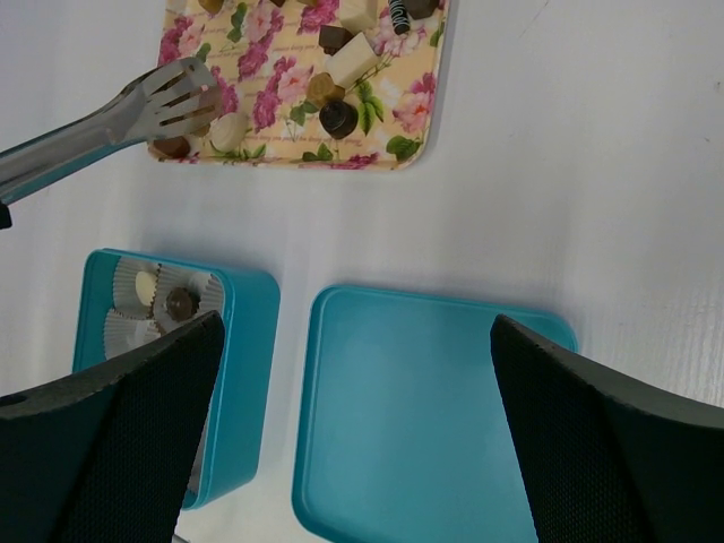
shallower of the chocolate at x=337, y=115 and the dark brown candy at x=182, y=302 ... the chocolate
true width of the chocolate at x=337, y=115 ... 2.8 cm
